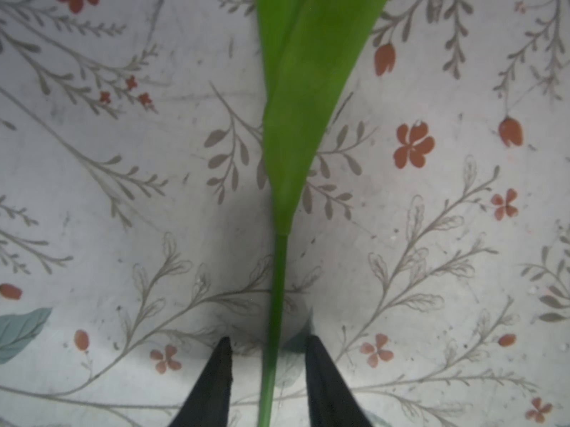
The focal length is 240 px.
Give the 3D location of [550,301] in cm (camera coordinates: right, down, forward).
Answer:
(11.3, 3.5, 11.0)

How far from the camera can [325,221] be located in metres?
0.094

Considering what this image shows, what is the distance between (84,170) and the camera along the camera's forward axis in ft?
0.265

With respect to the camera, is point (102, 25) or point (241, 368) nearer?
point (102, 25)

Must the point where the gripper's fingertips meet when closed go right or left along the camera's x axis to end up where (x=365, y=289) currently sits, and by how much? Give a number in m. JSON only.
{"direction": "right", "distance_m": 0.039}

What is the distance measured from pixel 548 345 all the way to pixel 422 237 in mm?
77

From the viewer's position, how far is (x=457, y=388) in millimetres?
110

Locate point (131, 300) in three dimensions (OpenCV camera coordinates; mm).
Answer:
(-59, 31, 88)

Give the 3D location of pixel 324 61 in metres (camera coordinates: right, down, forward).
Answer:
(0.013, -0.049, 0.084)

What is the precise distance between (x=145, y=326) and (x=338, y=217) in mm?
85

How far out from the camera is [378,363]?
0.342 ft

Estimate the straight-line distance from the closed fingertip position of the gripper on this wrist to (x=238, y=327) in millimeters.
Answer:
14

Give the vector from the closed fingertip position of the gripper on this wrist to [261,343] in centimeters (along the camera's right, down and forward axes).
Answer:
(-0.2, -0.2, 0.3)

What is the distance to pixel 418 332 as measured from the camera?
10.5cm

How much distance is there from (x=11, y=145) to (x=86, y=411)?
99mm

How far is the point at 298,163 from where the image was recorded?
8.8 cm

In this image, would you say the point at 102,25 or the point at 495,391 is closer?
the point at 102,25

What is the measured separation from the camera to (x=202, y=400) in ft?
0.205

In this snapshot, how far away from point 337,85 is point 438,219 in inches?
2.46

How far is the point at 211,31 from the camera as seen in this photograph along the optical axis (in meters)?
0.081

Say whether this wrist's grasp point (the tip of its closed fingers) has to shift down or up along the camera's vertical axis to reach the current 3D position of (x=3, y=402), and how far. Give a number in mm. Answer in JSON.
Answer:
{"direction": "down", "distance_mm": 19}

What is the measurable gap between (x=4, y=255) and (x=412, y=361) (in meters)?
0.165

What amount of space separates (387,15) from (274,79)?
0.150ft

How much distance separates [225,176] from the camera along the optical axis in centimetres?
8.7
